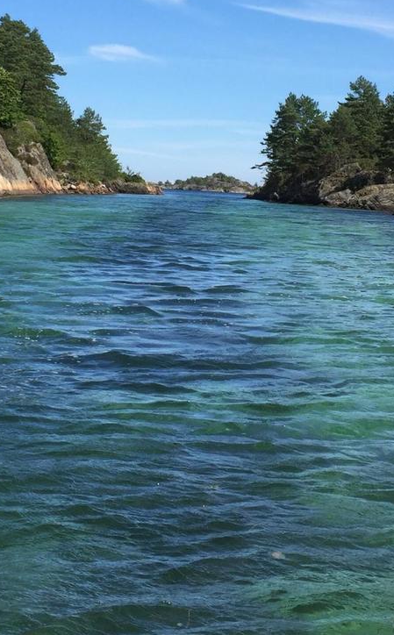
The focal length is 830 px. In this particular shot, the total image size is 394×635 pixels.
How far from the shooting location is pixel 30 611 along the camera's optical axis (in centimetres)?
484

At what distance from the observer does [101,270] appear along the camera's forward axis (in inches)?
906

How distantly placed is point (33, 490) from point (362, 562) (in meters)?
2.52

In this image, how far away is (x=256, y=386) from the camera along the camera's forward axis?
408 inches

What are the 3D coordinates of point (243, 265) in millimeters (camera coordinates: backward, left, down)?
(-26733, -1496, -1722)

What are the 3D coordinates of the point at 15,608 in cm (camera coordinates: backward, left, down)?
(-488, 99, 155)

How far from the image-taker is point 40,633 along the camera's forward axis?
4635mm

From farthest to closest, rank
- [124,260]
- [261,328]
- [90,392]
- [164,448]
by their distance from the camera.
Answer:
[124,260] > [261,328] > [90,392] > [164,448]

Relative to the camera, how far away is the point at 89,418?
8.67m

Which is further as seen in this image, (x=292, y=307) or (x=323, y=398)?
(x=292, y=307)

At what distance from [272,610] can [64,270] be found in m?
18.0

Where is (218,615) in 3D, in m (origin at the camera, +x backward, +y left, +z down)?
(-4.90, -0.12, 1.59)

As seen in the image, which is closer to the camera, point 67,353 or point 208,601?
point 208,601

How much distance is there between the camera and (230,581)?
5.33m

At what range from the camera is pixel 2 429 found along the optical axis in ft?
26.7

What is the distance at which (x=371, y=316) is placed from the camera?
16.4 meters

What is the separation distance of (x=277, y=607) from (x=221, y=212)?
72.9 metres

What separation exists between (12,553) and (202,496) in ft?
5.52

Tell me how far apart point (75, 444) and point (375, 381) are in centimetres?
448

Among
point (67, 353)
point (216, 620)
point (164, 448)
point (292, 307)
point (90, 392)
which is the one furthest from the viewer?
point (292, 307)

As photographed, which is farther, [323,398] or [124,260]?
[124,260]

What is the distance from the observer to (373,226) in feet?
189

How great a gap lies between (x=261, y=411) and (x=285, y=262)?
19.3 metres
